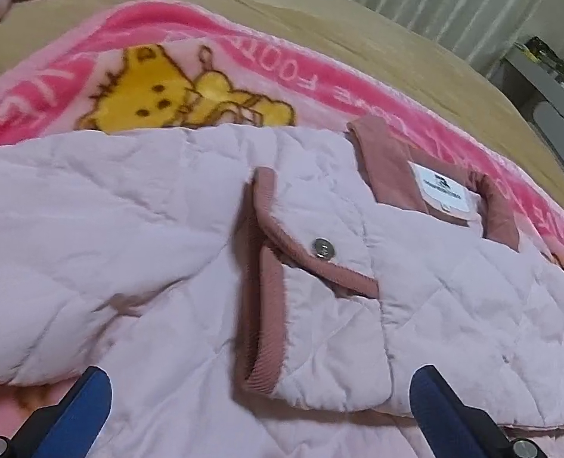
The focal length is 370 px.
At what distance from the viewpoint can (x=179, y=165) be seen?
235 millimetres

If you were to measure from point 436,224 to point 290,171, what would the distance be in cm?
12.1

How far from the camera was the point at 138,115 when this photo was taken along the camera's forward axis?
12.09 inches

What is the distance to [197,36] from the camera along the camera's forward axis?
1.463ft

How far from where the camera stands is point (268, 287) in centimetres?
17.4

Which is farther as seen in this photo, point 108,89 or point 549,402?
point 108,89

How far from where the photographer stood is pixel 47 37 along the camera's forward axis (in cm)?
36.8

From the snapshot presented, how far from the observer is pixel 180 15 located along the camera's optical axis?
462 mm

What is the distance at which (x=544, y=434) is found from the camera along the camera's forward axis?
0.217 meters

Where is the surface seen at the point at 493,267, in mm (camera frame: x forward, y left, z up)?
(271, -178, -27)

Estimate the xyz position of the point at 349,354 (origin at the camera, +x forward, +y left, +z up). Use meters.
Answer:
(0.173, -0.034, -0.061)

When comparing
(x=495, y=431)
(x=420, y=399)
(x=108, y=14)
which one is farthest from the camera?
(x=108, y=14)

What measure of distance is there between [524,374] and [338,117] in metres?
0.344

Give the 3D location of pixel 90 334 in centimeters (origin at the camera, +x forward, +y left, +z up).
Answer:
(14.7, 8.8, -4.7)

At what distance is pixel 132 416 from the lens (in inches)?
5.26

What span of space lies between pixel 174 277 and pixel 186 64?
0.281 metres

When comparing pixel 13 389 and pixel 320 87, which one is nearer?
pixel 13 389

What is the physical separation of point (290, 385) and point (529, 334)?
0.727ft

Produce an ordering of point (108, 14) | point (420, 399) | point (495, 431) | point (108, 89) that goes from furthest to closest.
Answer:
point (108, 14) > point (108, 89) > point (420, 399) > point (495, 431)

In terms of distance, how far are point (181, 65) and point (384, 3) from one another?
7.619ft

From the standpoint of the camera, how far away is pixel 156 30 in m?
0.422

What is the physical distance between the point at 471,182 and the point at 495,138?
43.5 cm

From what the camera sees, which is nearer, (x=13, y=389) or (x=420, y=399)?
(x=420, y=399)
